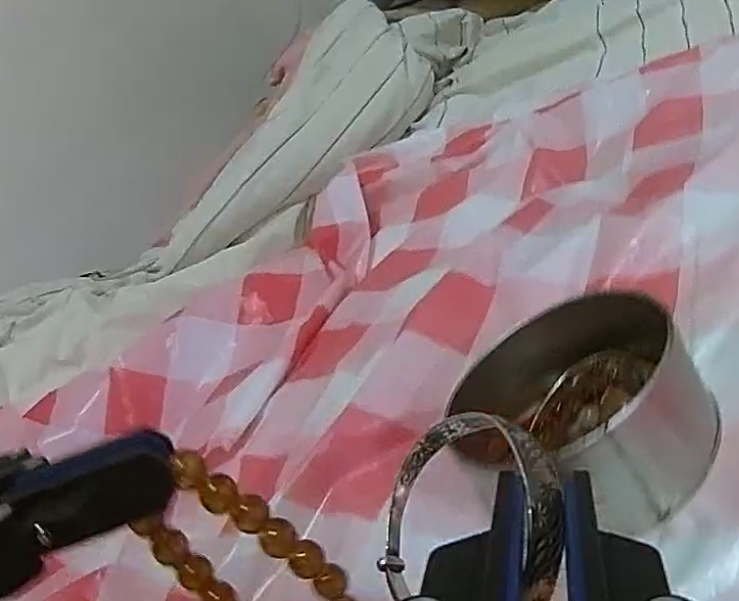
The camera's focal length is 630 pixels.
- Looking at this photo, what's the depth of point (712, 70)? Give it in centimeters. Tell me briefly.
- About 43 cm from the camera.
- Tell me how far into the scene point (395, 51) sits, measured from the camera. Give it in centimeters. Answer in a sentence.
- Its depth is about 85 cm.
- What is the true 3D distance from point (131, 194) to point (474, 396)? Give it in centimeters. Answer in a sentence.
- My estimate is 89 cm.
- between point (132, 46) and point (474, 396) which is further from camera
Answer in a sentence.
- I think point (132, 46).
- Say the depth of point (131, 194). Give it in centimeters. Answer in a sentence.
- The camera is 100 cm from point (131, 194).
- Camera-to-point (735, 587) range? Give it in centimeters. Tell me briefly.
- 15 cm.
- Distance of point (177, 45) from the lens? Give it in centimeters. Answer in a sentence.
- The camera is 112 cm from point (177, 45).
